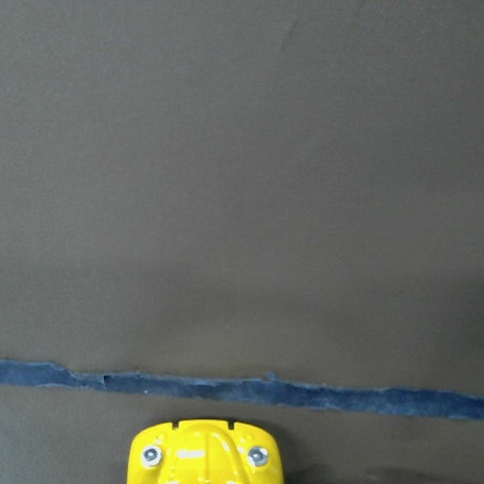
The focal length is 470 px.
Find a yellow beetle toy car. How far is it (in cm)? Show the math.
Pixel: (205, 451)
Edges: (130, 451), (278, 451)
Span in the image = 278 - 130 = 148 px
Physical span ≈ 4.5 cm
Depth = focal length · physical span / span in the image = 470 · 4.5 / 148 = 14.3 cm
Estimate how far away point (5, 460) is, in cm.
16.6
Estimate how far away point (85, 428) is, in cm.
16.1
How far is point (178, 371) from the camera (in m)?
0.154
